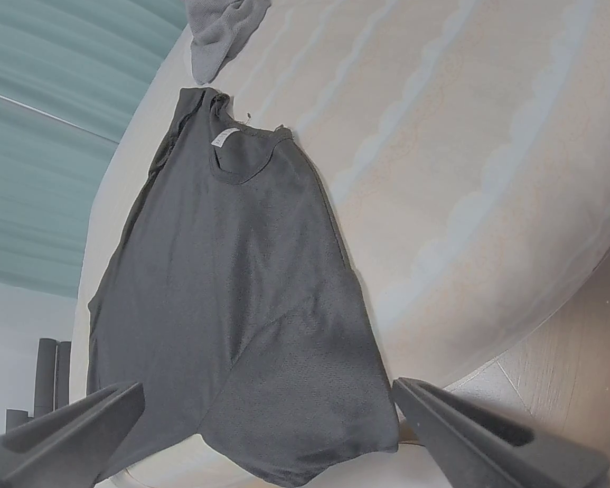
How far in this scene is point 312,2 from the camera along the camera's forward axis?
0.886 feet

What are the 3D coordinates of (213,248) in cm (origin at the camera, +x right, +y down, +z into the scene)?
(-8.8, 0.4, 25.3)

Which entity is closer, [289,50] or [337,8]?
[337,8]

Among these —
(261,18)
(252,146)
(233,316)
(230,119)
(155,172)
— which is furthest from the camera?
(155,172)

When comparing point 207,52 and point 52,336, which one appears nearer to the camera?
point 207,52

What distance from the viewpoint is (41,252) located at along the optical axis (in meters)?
1.551

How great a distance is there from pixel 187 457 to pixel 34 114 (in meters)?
1.887

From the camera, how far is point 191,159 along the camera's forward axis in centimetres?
35.1

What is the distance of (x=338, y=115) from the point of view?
0.200m

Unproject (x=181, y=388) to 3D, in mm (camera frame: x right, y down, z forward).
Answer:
(-118, 144, 231)

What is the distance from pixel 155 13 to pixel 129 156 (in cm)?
96.9

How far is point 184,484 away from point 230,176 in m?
0.372

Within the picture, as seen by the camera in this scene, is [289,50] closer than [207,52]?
Yes

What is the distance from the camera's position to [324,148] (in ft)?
0.657

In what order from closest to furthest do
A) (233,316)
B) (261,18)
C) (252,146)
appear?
(233,316) → (252,146) → (261,18)

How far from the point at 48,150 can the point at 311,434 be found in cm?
199.4

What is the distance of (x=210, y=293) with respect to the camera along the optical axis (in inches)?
9.37

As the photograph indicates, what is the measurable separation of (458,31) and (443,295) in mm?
168

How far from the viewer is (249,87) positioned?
30.6 cm

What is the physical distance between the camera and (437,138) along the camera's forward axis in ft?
0.474

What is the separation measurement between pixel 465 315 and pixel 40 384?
257.3 centimetres

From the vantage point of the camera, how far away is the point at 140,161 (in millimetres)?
602

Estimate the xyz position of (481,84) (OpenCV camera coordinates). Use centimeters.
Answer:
(10.2, -8.9, 13.0)
